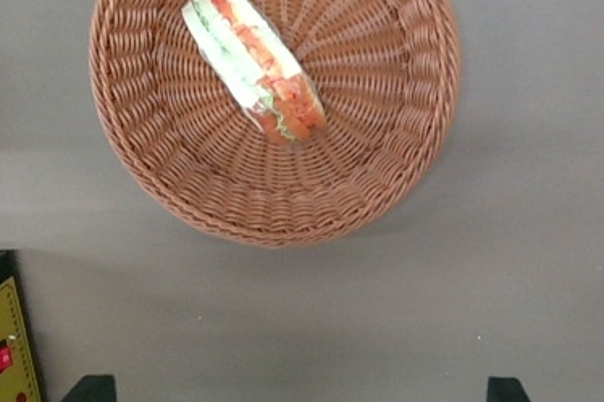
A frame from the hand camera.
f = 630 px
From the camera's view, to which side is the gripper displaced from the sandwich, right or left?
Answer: right
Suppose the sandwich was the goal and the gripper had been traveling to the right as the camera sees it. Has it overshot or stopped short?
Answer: overshot
